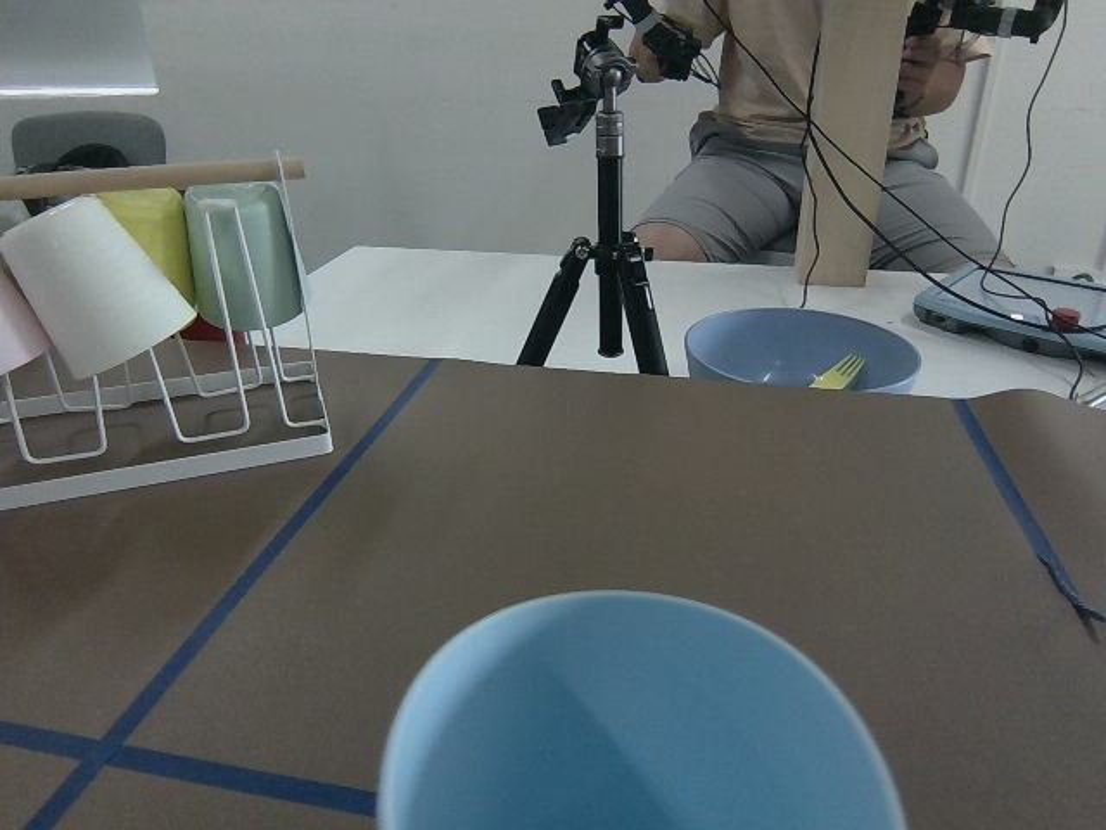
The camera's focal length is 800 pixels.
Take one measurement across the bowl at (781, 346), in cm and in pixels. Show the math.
Physical size ≈ 19.6 cm
Edge pixels: (685, 340), (917, 355)
Size in the image = √((917 - 685)² + (355 - 340)²) = 232 px
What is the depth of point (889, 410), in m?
0.569
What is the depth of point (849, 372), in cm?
74.6
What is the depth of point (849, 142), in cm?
106.7
